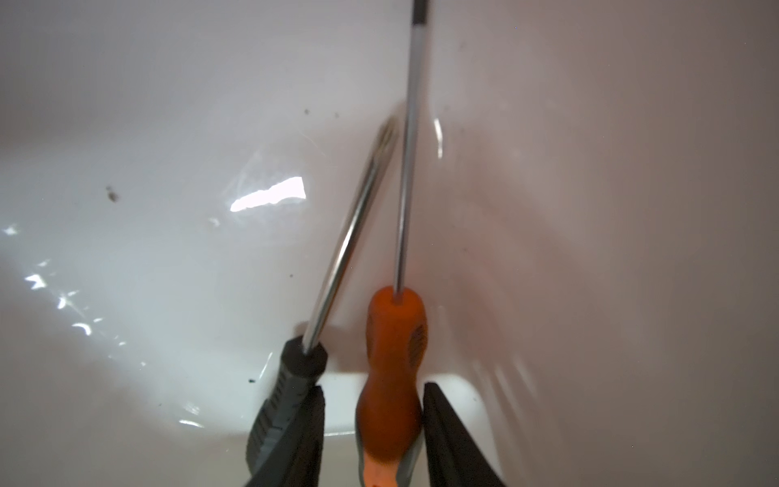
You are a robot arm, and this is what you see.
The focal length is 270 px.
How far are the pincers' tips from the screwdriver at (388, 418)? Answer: 0.01 metres
